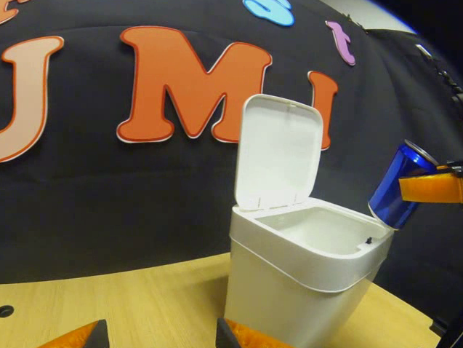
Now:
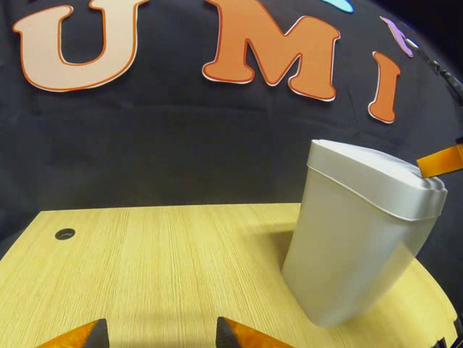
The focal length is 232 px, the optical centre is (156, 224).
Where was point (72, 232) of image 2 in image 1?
[11, 309]
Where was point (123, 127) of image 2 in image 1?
[41, 201]
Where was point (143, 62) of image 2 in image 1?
[55, 128]
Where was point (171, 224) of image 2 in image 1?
[104, 295]
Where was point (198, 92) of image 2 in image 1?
[115, 157]
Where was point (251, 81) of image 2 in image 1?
[170, 137]
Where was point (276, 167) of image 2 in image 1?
[204, 224]
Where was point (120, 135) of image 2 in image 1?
[39, 210]
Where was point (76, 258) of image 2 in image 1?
[18, 334]
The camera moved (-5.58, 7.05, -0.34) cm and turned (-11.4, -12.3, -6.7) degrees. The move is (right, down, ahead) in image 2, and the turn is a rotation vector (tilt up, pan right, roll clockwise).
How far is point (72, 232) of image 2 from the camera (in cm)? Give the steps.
Same point in image 1: (11, 309)
Lens distortion: too large to triangulate
Estimated depth: about 51.3 cm
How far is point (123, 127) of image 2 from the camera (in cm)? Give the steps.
Same point in image 1: (41, 201)
Lens distortion: too large to triangulate
Estimated depth: about 45.2 cm
